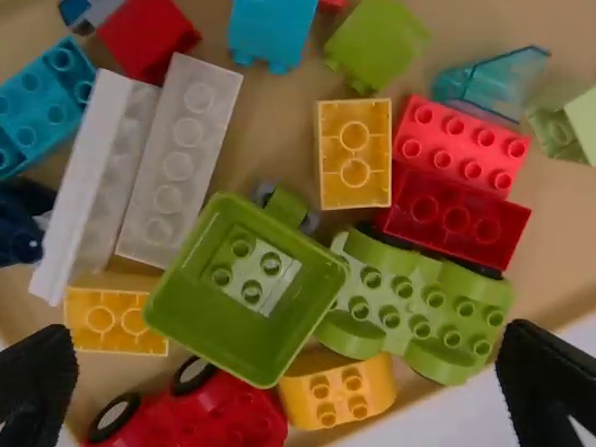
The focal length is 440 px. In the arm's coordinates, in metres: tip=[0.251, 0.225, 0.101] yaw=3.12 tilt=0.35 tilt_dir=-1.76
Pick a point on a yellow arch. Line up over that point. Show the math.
Yellow arch: pixel (339, 392)
Spot straight below the gripper: (274, 245)
Error right in the image ≈ 0.032 m
Error up in the image ≈ -0.081 m
Image right, in the arm's axes = (cos(yaw), sin(yaw)) = (cos(3.12), sin(3.12)) = (-1.000, 0.022)
Image up, in the arm's axes = (-sin(yaw), cos(yaw)) = (-0.022, -1.000)
Move = error right × image right + error up × image up = 0.032 × (-1.000, 0.022) + (-0.081) × (-0.022, -1.000) = (-0.030, 0.082) m
New position = tip + move = (0.251, 0.225) + (-0.030, 0.082) = (0.221, 0.307) m
Distance to move = √((-0.030)² + 0.082²) = 0.087 m
Already lined up (within 0.02 m)? 0.087 ≥ 0.02, so no
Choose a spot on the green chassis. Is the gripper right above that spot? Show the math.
Green chassis: pixel (412, 312)
Spot straight below the gripper: (274, 245)
Error right in the image ≈ 0.066 m
Error up in the image ≈ -0.038 m
Image right, in the arm's axes = (cos(yaw), sin(yaw)) = (cos(3.12), sin(3.12)) = (-1.000, 0.022)
Image up, in the arm's axes = (-sin(yaw), cos(yaw)) = (-0.022, -1.000)
Move = error right × image right + error up × image up = 0.066 × (-1.000, 0.022) + (-0.038) × (-0.022, -1.000) = (-0.065, 0.039) m
New position = tip + move = (0.251, 0.225) + (-0.065, 0.039) = (0.186, 0.264) m
Distance to move = √((-0.065)² + 0.039²) = 0.076 m
Lined up (within 0.02 m)? 0.076 ≥ 0.02, so no
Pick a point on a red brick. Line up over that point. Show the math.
Red brick: pixel (459, 143)
Spot straight below the gripper: (274, 245)
Error right in the image ≈ 0.089 m
Error up in the image ≈ 0.041 m
Image right, in the arm's axes = (cos(yaw), sin(yaw)) = (cos(3.12), sin(3.12)) = (-1.000, 0.022)
Image up, in the arm's axes = (-sin(yaw), cos(yaw)) = (-0.022, -1.000)
Move = error right × image right + error up × image up = 0.089 × (-1.000, 0.022) + 0.041 × (-0.022, -1.000) = (-0.090, -0.039) m
New position = tip + move = (0.251, 0.225) + (-0.090, -0.039) = (0.161, 0.186) m
Distance to move = √((-0.090)² + (-0.039)²) = 0.098 m
Already lined up (within 0.02 m)? 0.098 ≥ 0.02, so no
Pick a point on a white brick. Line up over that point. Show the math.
White brick: pixel (181, 161)
Spot straight below the gripper: (274, 245)
Error right in the image ≈ -0.042 m
Error up in the image ≈ 0.034 m
Image right, in the arm's axes = (cos(yaw), sin(yaw)) = (cos(3.12), sin(3.12)) = (-1.000, 0.022)
Image up, in the arm's axes = (-sin(yaw), cos(yaw)) = (-0.022, -1.000)
Move = error right × image right + error up × image up = -0.042 × (-1.000, 0.022) + 0.034 × (-0.022, -1.000) = (0.041, -0.035) m
New position = tip + move = (0.251, 0.225) + (0.041, -0.035) = (0.292, 0.190) m
Distance to move = √(0.041² + (-0.035)²) = 0.054 m
Already lined up (within 0.02 m)? 0.054 ≥ 0.02, so no
